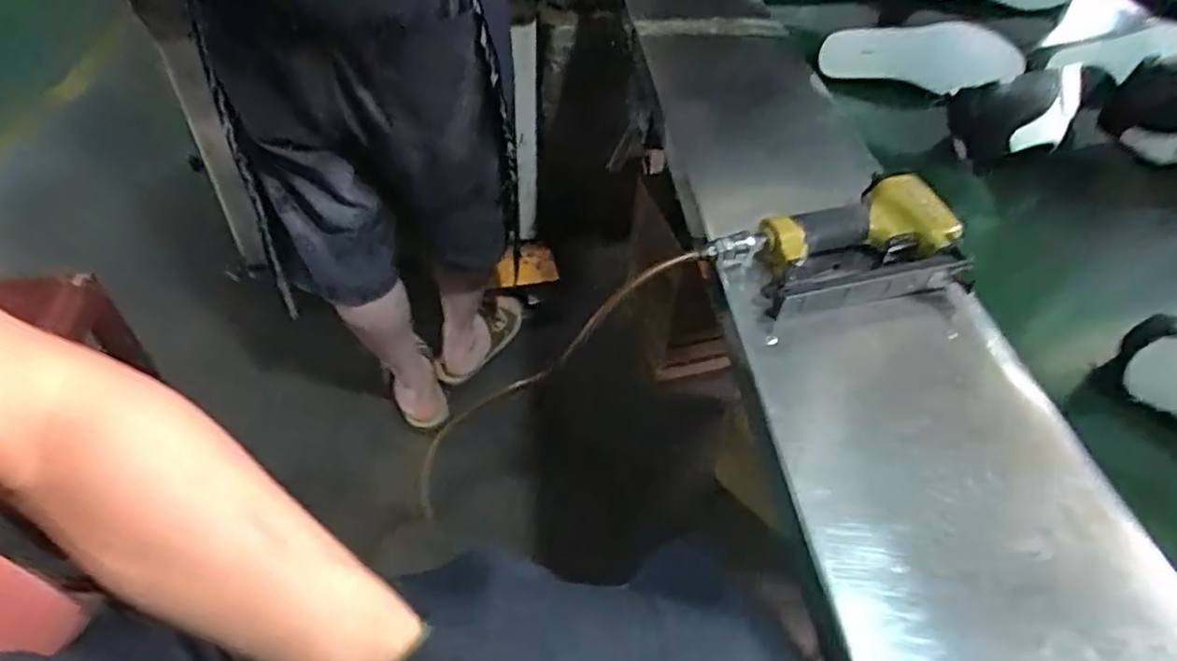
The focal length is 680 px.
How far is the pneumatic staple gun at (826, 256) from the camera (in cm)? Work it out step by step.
Opposite edges: (719, 264), (959, 219)
True size ≈ 21.8 cm
Apparent size = √((959 − 719)² + (264 − 219)²) = 244 px
Distance from the camera = focal length × true size / apparent size = 680 × 21.8 / 244 = 60.8 cm
